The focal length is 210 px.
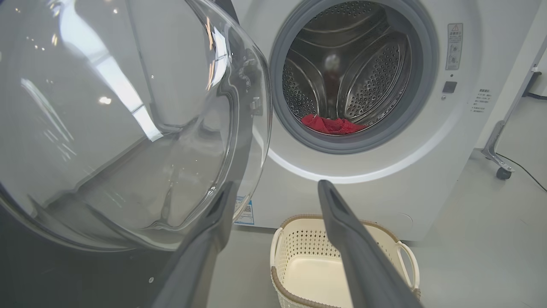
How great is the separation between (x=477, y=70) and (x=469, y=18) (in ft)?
0.29

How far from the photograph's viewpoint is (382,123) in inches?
17.83

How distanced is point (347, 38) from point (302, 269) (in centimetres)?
66.8

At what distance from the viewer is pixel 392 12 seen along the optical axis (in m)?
0.34

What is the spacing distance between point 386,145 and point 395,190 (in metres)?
0.12

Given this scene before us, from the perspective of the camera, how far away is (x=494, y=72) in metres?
0.34

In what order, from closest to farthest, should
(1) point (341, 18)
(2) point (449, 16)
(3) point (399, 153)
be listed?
(2) point (449, 16), (3) point (399, 153), (1) point (341, 18)

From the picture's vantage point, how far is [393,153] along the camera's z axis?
45.9 centimetres

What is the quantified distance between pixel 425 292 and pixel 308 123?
19.44 inches

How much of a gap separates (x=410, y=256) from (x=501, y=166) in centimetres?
89.0

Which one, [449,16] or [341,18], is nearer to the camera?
[449,16]

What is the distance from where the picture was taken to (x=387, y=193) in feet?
1.63

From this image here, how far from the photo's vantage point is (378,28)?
561 mm

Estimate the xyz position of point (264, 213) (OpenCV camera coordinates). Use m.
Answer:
(-0.028, 0.178, 0.588)

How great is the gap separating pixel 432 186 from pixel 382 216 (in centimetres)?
13.8

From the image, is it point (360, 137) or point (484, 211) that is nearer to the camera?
point (360, 137)

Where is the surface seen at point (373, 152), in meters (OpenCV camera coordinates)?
(0.225, 0.005, 0.468)

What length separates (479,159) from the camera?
98.1cm

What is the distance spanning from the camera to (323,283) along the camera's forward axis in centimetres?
49.9

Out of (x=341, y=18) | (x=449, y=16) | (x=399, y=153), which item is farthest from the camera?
(x=341, y=18)

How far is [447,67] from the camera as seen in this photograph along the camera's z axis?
36.1 cm

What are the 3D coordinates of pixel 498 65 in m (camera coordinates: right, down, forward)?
(0.385, -0.148, 0.332)
